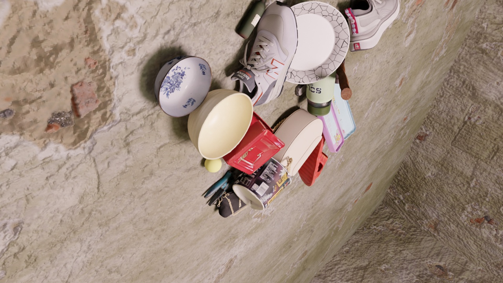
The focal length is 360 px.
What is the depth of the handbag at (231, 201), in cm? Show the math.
Opposite edges: (219, 214), (238, 197)
Actual span across the view: about 7.3 cm
Span in pixels = sqrt((238 - 219)^2 + (214 - 197)^2) = 25 px
Distance from the camera = focal length * actual span / span in pixels = 360 * 7.3 / 25 = 105.1 cm
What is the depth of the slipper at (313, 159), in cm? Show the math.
Opposite edges: (325, 139), (299, 176)
Actual span across the view: about 15.1 cm
Span in pixels = sqrt((325 - 299)^2 + (176 - 139)^2) = 45 px
Distance from the camera = focal length * actual span / span in pixels = 360 * 15.1 / 45 = 120.8 cm
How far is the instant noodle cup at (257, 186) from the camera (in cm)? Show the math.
Opposite edges: (242, 201), (280, 163)
Actual span across the view: about 14.3 cm
Span in pixels = sqrt((280 - 242)^2 + (201 - 163)^2) = 54 px
Distance from the camera = focal length * actual span / span in pixels = 360 * 14.3 / 54 = 95.3 cm
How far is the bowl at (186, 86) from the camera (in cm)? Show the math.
Opposite edges: (183, 56), (183, 116)
Actual span across the view: about 10.5 cm
Span in pixels = 116 - 56 = 60 px
Distance from the camera = focal length * actual span / span in pixels = 360 * 10.5 / 60 = 63.0 cm
